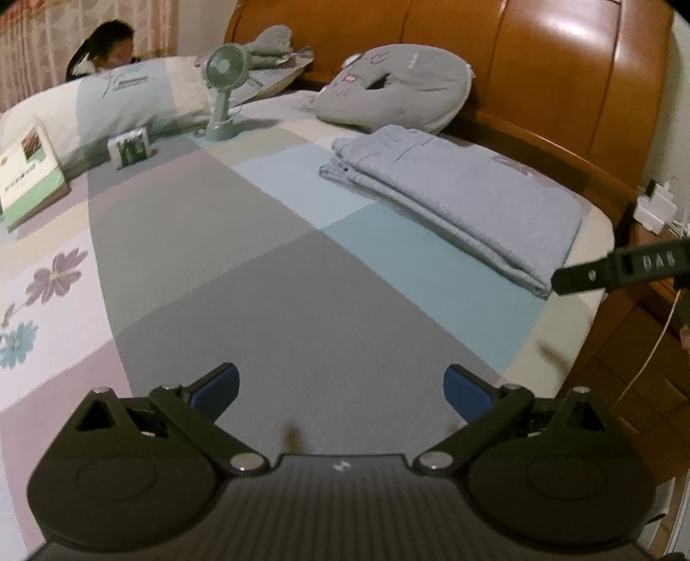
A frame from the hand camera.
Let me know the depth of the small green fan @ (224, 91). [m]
Approx. 0.532 meters.
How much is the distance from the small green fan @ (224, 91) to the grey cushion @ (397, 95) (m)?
Approx. 0.353 meters.
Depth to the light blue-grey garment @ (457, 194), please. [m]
Approx. 0.374 meters.
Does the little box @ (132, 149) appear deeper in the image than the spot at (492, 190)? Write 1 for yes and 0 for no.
1
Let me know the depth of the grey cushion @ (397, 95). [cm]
Approx. 55.8 centimeters.
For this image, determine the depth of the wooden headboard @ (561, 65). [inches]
Approx. 15.9 inches.
